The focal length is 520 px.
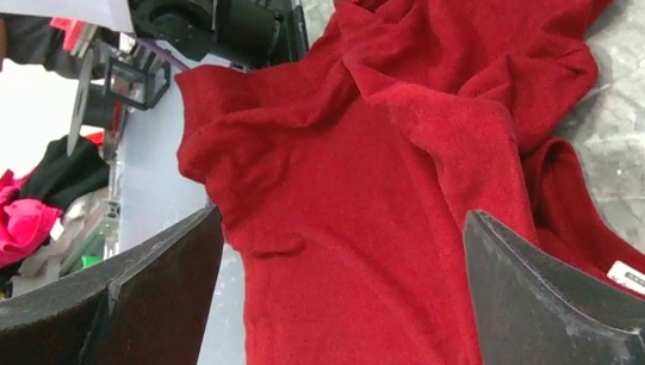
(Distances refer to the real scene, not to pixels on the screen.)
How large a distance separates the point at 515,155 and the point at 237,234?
30.4 centimetres

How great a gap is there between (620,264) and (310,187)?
0.249 m

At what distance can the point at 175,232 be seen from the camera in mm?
123

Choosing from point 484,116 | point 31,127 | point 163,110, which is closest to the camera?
point 484,116

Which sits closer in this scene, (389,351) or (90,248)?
(389,351)

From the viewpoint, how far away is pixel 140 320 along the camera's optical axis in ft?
0.322

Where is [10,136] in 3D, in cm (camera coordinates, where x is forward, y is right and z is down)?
(243.9, -141.6, -21.2)

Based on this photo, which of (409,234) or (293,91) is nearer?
(409,234)

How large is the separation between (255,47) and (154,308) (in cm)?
41.8

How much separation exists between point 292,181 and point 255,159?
0.038 meters

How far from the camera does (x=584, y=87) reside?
0.242 metres

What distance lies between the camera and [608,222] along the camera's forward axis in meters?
0.233

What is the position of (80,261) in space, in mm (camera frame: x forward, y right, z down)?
(912, -408, 133)

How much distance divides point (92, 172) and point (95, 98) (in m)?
0.186

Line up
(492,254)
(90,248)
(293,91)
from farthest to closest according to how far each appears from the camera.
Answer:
(90,248) → (293,91) → (492,254)

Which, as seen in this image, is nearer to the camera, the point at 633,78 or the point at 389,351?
the point at 633,78

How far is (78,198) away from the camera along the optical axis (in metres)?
1.026

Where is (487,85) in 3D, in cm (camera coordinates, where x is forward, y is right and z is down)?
(26.4, 8.6, -5.1)

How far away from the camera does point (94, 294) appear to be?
88 millimetres

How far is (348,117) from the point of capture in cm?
40.5

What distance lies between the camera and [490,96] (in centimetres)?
25.8

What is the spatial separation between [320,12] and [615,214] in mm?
333

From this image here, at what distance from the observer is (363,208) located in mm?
371
